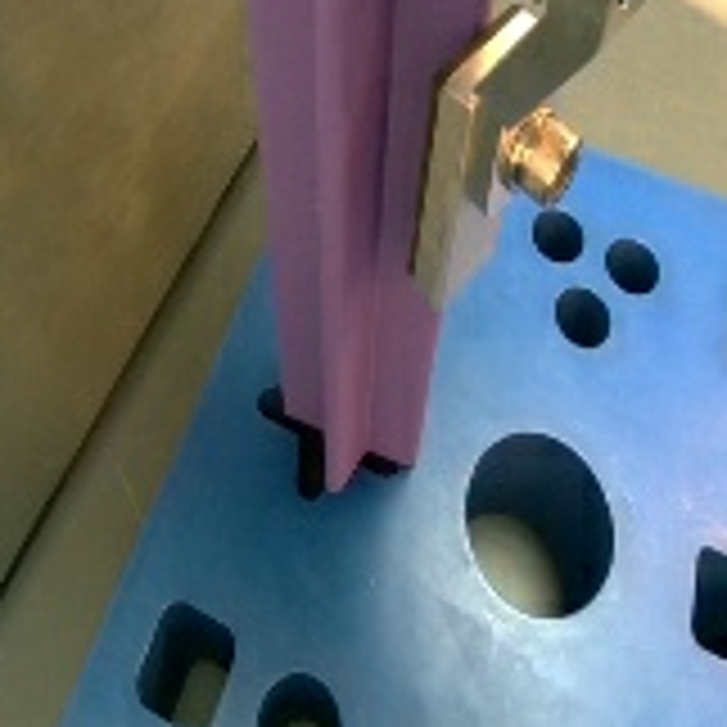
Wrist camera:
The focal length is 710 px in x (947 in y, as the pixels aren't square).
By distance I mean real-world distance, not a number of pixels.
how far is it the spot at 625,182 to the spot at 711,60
14.9 centimeters

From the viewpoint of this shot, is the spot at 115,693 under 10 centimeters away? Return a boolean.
false

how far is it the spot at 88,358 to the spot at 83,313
1.3 centimeters

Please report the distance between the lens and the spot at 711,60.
37.2 centimeters

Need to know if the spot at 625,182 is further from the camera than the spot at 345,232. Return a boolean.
true

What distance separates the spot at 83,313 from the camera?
26.2 centimeters

